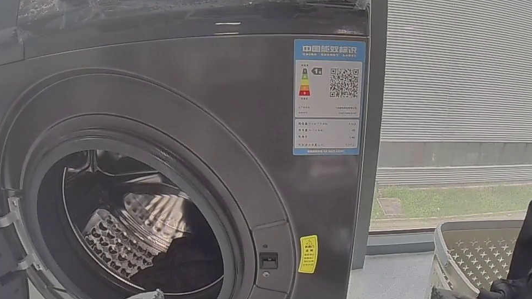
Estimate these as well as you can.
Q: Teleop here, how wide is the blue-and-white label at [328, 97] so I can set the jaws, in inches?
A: 2.5
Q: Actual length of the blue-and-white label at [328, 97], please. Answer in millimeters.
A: 111
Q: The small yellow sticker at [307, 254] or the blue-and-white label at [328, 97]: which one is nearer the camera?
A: blue-and-white label
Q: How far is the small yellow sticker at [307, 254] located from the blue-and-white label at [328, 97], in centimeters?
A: 18.0
